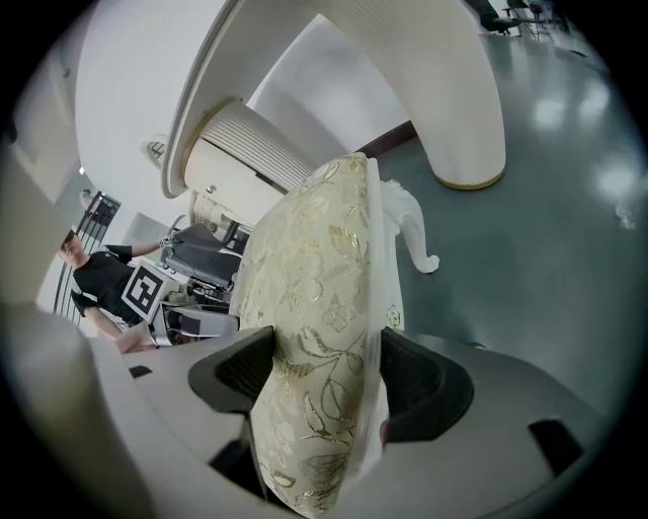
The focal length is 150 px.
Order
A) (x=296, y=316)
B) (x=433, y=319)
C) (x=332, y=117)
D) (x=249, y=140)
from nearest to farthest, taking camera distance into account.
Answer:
(x=296, y=316)
(x=433, y=319)
(x=249, y=140)
(x=332, y=117)

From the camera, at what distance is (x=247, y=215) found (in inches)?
22.03

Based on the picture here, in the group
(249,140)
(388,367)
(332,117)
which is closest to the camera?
(388,367)

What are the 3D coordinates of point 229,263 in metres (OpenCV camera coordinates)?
(-1.145, 0.077, 1.703)

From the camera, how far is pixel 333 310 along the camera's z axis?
0.258 ft

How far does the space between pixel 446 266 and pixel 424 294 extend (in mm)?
104

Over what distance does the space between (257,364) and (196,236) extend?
1.304 metres

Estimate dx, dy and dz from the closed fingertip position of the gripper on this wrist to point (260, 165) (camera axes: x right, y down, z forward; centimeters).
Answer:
(-20.1, -35.7, 34.1)

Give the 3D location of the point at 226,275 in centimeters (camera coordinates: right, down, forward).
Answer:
(-119.3, 22.8, 170.1)

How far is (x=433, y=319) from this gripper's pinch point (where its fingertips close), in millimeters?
407

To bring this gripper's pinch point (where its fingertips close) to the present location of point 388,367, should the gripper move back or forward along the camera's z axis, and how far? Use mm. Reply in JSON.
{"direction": "back", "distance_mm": 40}

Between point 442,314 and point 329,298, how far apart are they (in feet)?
1.391

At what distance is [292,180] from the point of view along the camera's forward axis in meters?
0.515

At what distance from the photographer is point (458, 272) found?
342mm

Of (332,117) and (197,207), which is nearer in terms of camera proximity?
(332,117)

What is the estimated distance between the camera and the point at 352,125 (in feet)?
2.197

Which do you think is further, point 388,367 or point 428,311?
point 428,311

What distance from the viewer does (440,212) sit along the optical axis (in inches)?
17.18

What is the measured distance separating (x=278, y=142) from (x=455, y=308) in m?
0.757

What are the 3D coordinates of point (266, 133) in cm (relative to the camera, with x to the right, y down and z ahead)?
(-19.7, -43.3, 43.3)

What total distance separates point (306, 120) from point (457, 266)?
3.161ft

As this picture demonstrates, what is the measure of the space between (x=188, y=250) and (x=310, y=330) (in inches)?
79.18

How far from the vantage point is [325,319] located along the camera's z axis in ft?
0.257

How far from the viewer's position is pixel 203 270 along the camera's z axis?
1528 mm

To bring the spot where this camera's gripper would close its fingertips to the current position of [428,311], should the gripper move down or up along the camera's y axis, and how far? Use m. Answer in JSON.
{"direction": "down", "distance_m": 0.100}

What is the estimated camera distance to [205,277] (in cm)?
156.6

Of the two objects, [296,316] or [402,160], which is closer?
[296,316]
